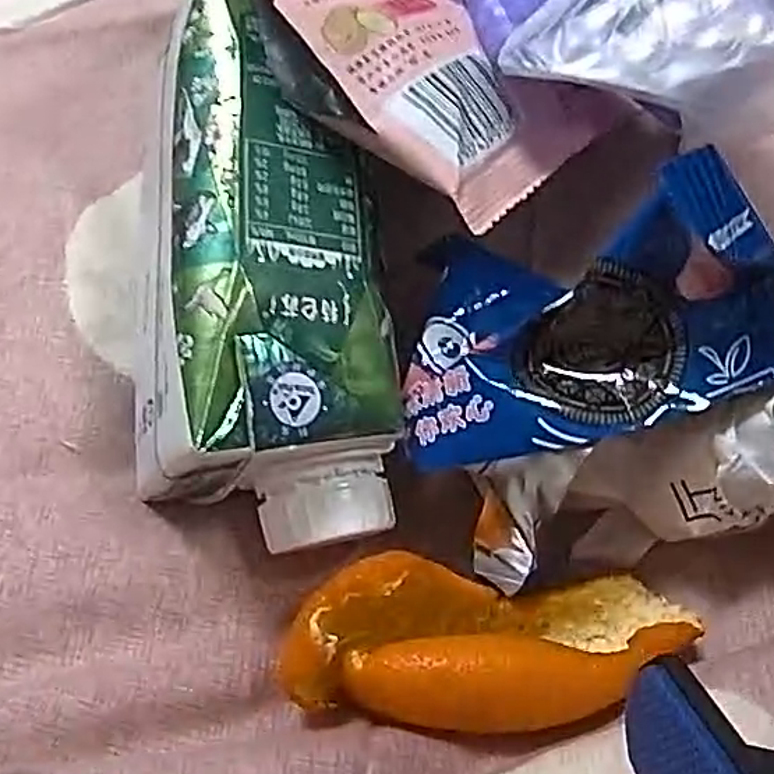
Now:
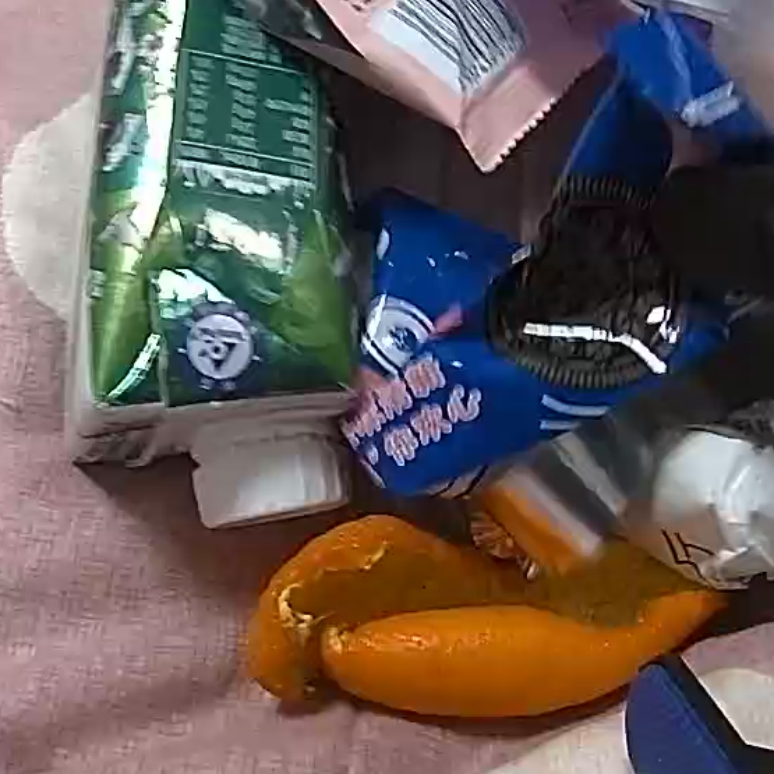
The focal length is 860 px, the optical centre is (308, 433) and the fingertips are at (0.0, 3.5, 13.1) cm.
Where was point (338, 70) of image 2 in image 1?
[362, 149]
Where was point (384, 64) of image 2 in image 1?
[394, 140]
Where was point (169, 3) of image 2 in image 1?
[226, 95]
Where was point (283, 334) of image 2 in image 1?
[344, 386]
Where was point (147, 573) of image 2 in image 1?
[191, 599]
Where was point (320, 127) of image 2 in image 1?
[361, 207]
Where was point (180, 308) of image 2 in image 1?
[261, 367]
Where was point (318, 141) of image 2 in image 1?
[361, 220]
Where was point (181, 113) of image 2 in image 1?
[249, 197]
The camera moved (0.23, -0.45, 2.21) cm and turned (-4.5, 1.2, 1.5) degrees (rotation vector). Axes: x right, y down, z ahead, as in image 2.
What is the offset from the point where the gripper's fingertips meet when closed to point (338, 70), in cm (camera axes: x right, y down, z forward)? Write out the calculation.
Match in image 1: (362, 149)
Lens distortion: too large to triangulate
Depth by eye ≈ 15.4 cm
Right of the camera ≈ 0.6 cm
Down from the camera ≈ -6.9 cm
Offset = (right, down, depth) - fingertips = (0.6, -6.9, 15.4) - (0.0, 3.5, 13.1) = (0.6, -10.4, 2.3) cm
If I closed now, would that point be between the fingertips? no
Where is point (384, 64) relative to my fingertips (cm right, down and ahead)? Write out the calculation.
Match in image 1: (394, 140)
Lens distortion: too large to triangulate
Depth by eye ≈ 13.3 cm
Right of the camera ≈ 1.3 cm
Down from the camera ≈ -6.1 cm
Offset = (right, down, depth) - fingertips = (1.3, -6.1, 13.3) - (0.0, 3.5, 13.1) = (1.3, -9.6, 0.2) cm
If I closed now, would that point be between the fingertips? no
